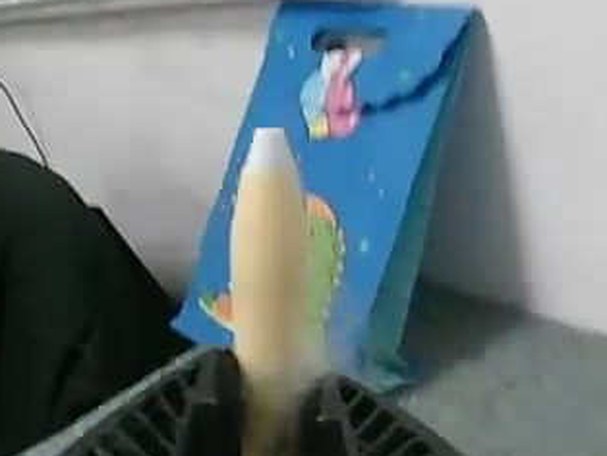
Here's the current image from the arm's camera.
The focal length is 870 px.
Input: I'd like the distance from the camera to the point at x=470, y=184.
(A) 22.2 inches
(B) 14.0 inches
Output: A
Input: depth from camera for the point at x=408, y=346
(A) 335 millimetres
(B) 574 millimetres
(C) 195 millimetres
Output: B
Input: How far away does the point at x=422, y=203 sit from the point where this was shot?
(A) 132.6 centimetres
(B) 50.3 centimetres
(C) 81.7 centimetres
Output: B
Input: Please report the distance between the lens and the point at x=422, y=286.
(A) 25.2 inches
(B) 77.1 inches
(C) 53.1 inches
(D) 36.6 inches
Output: A
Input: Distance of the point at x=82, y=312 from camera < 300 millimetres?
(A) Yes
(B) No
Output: B
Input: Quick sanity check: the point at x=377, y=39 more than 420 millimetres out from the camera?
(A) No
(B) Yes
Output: B
